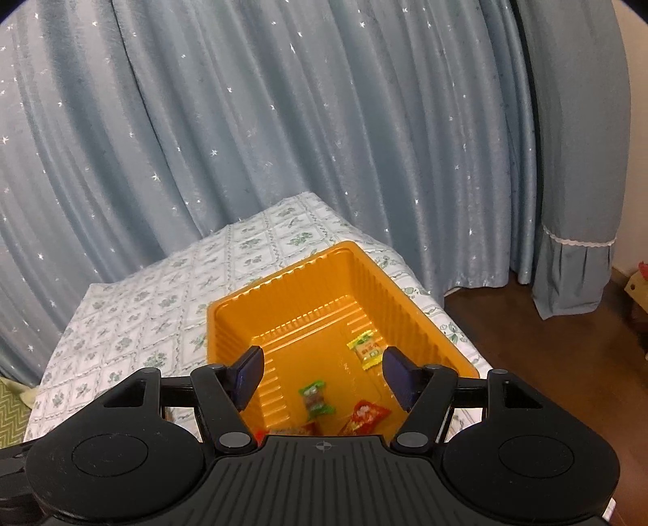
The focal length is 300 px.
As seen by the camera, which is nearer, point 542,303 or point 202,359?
point 202,359

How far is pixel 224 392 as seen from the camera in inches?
3.06

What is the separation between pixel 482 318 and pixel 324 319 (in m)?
1.083

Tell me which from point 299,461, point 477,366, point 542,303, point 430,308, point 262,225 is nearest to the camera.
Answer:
point 299,461

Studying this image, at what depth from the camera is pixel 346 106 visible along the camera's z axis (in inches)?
31.29

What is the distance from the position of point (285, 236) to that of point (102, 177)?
62.0 centimetres

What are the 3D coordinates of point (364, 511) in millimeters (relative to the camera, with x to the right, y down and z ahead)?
(7, 38, 39)

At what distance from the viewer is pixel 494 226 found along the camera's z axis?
1.113 metres

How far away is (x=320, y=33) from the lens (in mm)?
655

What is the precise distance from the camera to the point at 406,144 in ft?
2.638

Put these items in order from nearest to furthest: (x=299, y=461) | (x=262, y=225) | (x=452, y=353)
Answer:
1. (x=299, y=461)
2. (x=452, y=353)
3. (x=262, y=225)

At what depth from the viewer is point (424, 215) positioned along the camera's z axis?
3.070ft

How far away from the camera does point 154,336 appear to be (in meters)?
0.485

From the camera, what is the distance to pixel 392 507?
0.127 ft

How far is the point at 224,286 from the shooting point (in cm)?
53.9

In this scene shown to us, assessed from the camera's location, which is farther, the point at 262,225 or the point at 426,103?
the point at 426,103

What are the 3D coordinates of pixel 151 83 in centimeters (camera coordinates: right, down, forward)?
(-43.9, -50.8, 56.8)

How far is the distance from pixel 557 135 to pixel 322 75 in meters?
0.777

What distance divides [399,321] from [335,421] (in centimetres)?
11.6

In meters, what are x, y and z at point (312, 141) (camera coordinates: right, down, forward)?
(-0.029, -0.405, 0.823)

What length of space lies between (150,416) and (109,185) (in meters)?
0.945

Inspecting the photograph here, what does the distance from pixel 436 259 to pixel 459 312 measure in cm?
32.2

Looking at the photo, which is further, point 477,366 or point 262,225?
point 262,225
